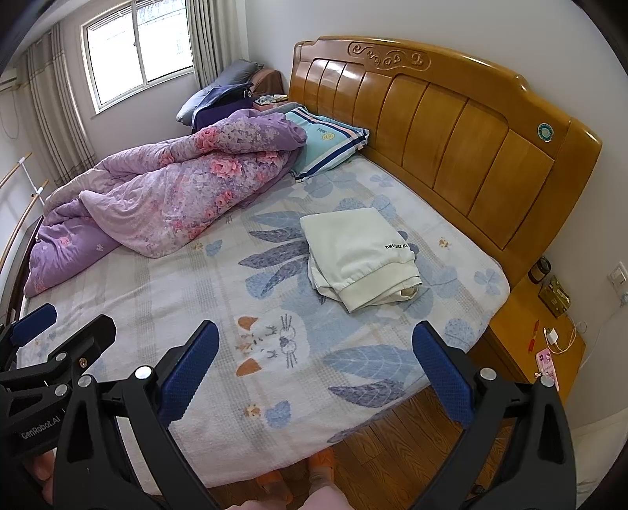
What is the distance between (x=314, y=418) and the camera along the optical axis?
17.53 inches

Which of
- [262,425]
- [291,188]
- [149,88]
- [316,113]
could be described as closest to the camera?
[262,425]

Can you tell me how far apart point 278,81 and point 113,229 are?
6.603ft

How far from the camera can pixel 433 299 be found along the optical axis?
0.617 meters

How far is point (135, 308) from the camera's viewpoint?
606mm

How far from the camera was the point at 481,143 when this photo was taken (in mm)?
570

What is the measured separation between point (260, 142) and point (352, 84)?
0.606m

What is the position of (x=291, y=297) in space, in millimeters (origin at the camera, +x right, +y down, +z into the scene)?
(-59, 113, 648)

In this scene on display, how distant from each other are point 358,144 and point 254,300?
2.772ft

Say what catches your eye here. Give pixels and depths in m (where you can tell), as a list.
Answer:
- nightstand (550,326)
- cream-white folded garment (359,254): 0.659 m
- crumpled purple floral duvet (157,195): 0.787 m
- wooden headboard (451,129): 0.646 m
- bed sheet (165,290): 0.656 m

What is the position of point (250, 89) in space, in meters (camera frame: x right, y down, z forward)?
(-0.599, -1.584, 1.831)

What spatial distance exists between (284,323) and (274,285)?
0.124 metres

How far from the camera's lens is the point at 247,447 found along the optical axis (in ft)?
1.284

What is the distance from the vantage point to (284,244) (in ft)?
2.528

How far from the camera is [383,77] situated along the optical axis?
2.655 feet

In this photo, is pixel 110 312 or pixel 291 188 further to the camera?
pixel 291 188

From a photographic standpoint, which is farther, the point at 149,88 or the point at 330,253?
the point at 149,88

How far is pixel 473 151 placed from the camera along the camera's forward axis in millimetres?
605
